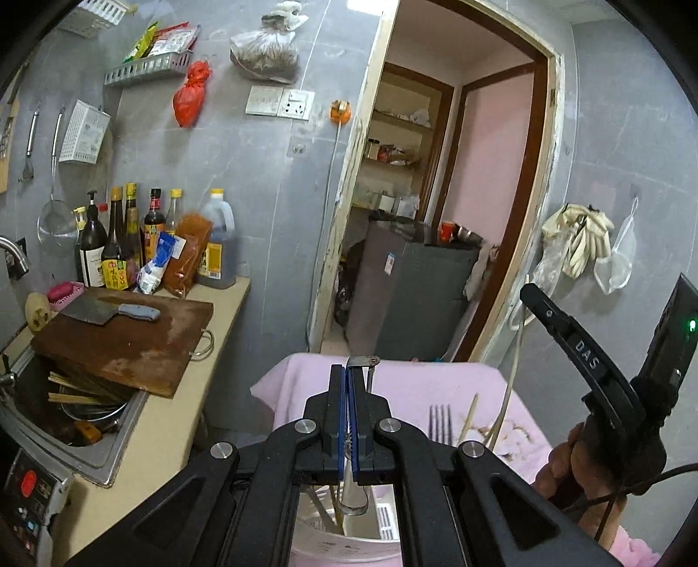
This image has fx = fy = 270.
Give a pixel on a metal utensil, and its distance along the optical axis in cm.
=> [361, 360], 13.0 cm
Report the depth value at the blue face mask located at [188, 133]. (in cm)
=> Can't see any blue face mask
At which pixel can you see the pink-covered table, and how far away, in cm?
=> [436, 384], 49.6 cm
What distance separates the spot at pixel [471, 355] from the camera? (in cm)
=> About 109.9 cm
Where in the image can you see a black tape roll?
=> Can't see any black tape roll
Where in the image can you see the fork?
=> [439, 422]
